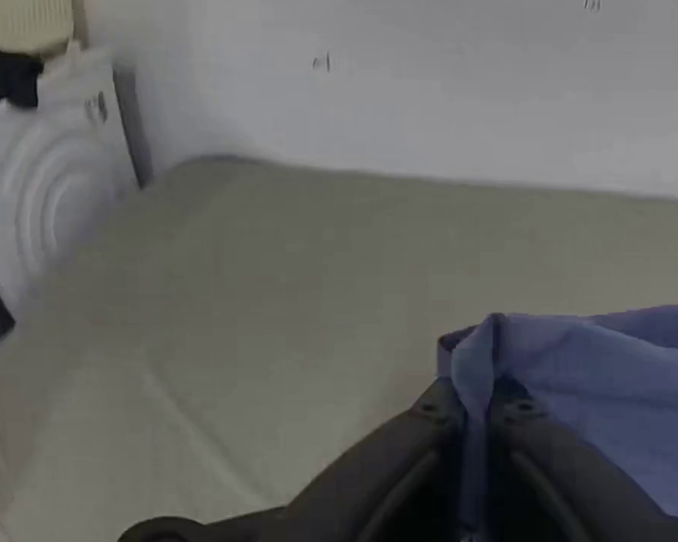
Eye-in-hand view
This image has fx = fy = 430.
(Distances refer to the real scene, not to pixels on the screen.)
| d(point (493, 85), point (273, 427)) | 85.5 cm |
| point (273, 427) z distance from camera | 56.0 cm |
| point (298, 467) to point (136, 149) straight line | 120.0 cm |
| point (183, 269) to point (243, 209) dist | 22.6 cm |
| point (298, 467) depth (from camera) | 51.3 cm |
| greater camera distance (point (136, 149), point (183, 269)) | Point (136, 149) |
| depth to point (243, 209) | 98.3 cm |
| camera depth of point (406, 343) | 64.7 cm |
